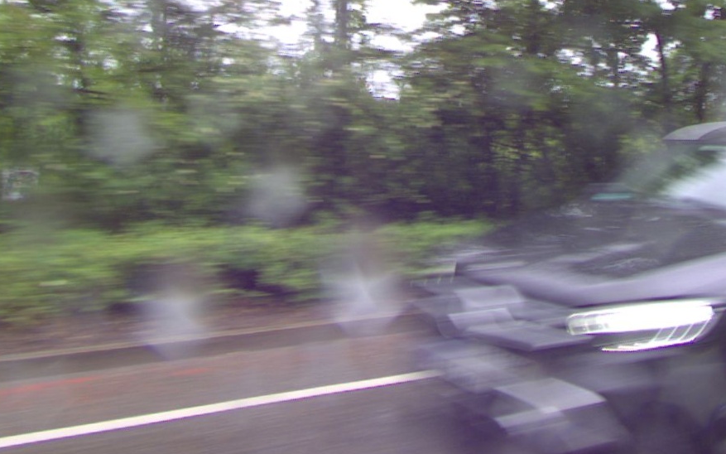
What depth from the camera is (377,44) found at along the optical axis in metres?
9.70

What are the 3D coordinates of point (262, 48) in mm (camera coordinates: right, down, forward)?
(-976, -1666, 7789)

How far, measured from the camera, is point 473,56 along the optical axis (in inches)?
363

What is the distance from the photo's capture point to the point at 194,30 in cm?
818

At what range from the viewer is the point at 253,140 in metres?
8.73

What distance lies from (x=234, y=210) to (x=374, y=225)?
132cm

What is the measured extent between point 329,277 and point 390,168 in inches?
86.5

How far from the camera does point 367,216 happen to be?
8.34m

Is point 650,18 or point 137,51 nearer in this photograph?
point 137,51

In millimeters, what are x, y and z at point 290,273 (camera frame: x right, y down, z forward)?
(-580, 349, 6503)

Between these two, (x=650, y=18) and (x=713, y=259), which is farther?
(x=650, y=18)

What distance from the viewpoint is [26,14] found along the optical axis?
21.6 feet

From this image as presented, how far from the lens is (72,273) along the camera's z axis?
6.14 meters

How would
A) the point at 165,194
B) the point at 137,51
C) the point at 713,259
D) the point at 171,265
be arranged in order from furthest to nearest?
the point at 137,51 → the point at 165,194 → the point at 171,265 → the point at 713,259

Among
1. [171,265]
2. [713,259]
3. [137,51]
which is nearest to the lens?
[713,259]

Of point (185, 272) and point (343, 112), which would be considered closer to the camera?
point (185, 272)

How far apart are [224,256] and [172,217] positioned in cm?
119

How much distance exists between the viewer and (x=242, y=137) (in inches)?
302

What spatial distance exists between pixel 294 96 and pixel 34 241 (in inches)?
144

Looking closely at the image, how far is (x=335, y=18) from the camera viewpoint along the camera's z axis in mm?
9629

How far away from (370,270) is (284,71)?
7.24ft

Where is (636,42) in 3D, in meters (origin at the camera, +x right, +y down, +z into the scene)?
(4.73, -3.05, 13.88)

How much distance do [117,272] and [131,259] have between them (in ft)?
0.52
